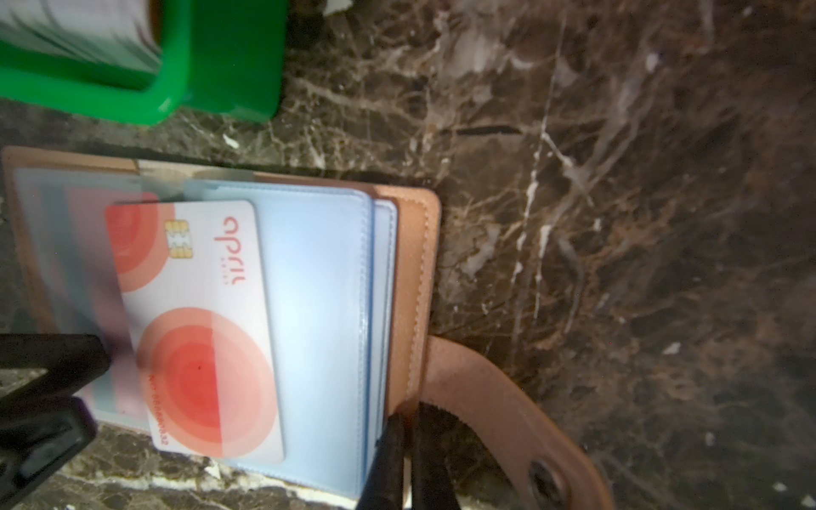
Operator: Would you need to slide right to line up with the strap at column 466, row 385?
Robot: Yes
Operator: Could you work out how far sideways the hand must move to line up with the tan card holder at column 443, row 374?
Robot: 1.1cm to the right, approximately.
